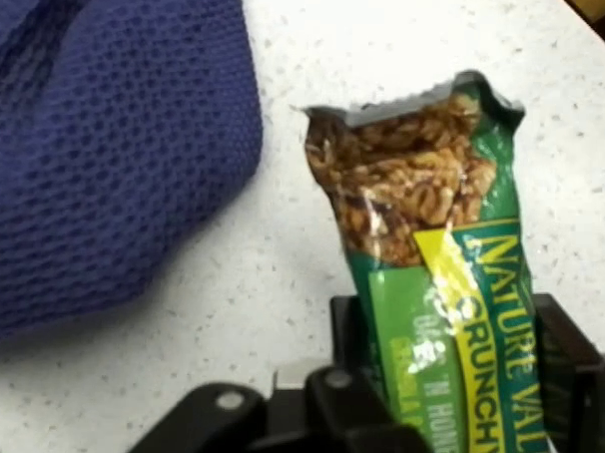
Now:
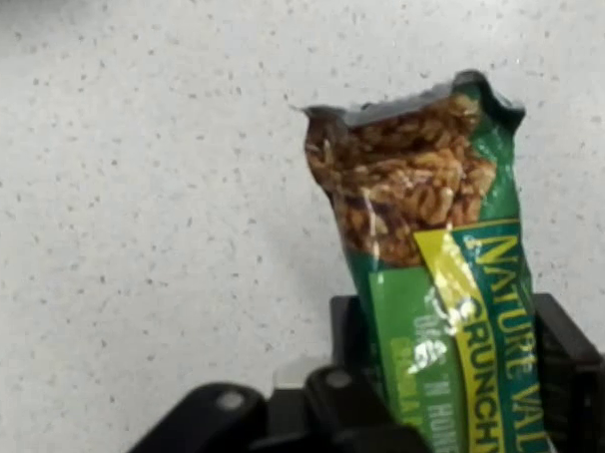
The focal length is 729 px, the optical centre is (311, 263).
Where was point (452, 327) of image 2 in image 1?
moved
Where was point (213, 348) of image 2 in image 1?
out of view
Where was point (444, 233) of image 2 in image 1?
moved
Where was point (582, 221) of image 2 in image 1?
out of view
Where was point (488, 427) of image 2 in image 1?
moved
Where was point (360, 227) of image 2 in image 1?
moved
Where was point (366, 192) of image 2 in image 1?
moved
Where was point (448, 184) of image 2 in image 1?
moved
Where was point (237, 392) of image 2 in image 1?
on the gripper
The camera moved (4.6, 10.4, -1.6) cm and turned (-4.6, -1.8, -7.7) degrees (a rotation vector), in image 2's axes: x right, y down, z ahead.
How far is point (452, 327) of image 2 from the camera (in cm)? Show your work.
Same point in image 1: it moved, so can't triangulate
Depth ≈ 15.5 cm
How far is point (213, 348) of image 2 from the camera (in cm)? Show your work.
Same point in image 1: out of view, so can't triangulate
Depth ≈ 30.9 cm
